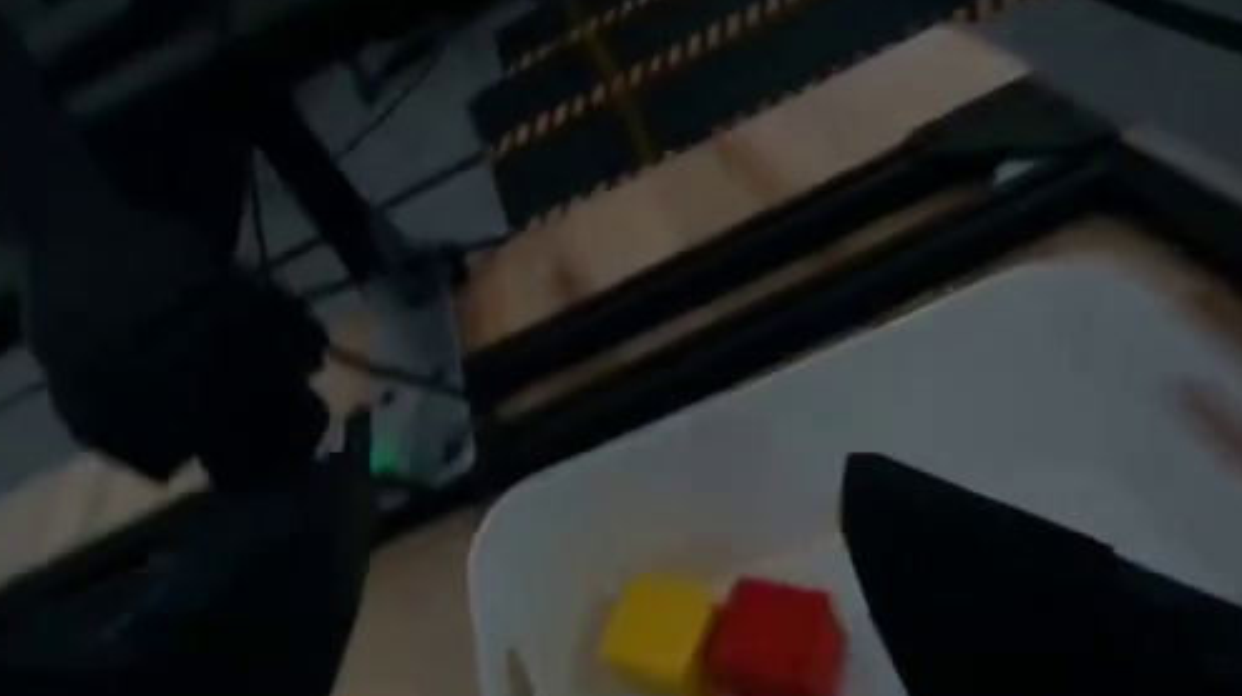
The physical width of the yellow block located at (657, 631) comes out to 3.1 centimetres.
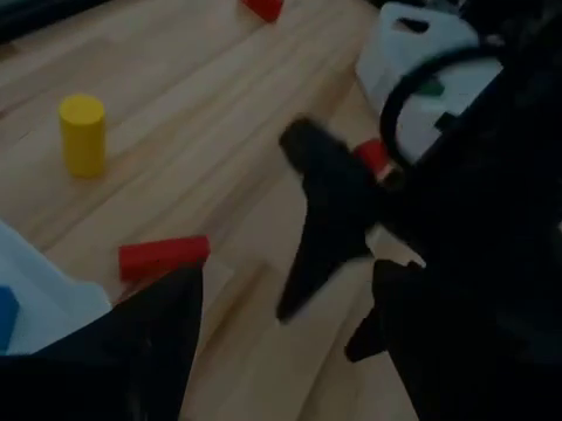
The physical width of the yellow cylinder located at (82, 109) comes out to 2.8 centimetres.
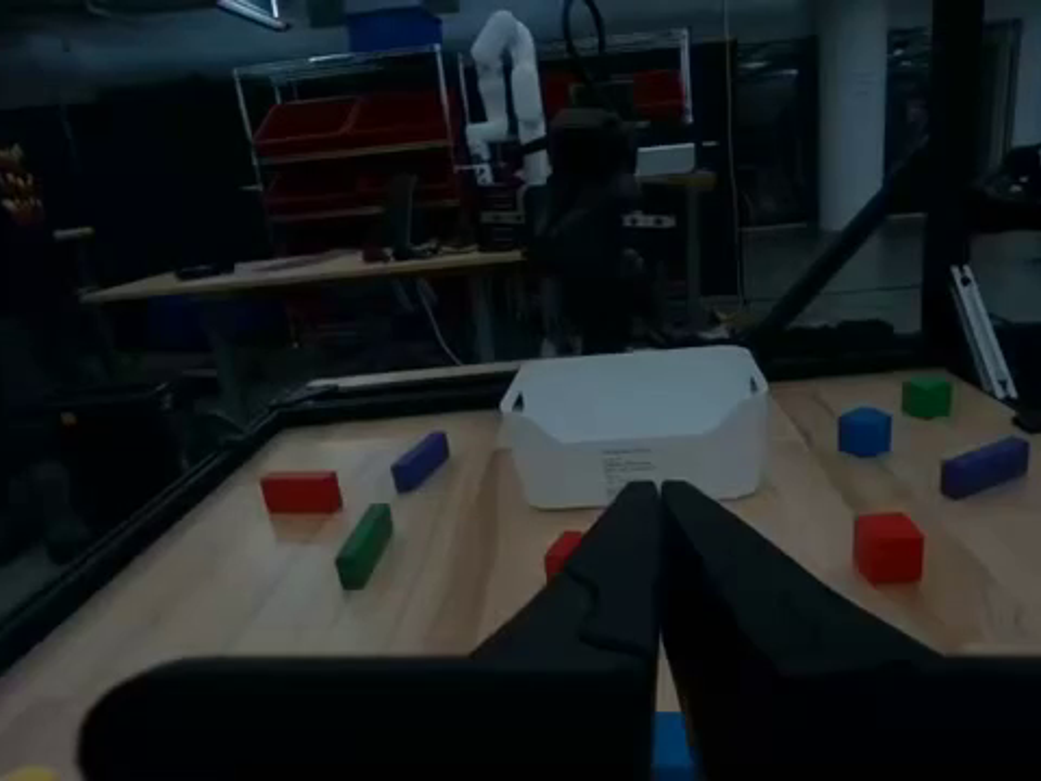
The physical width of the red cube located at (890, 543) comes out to 3.6 centimetres.
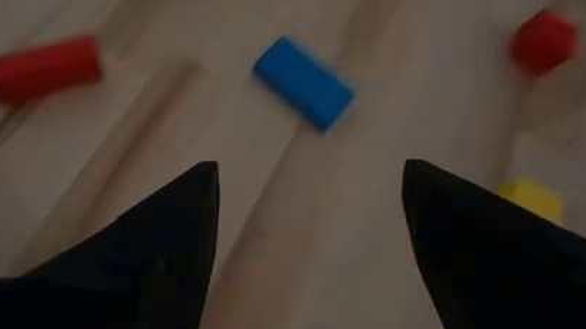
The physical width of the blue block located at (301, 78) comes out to 3.3 centimetres.
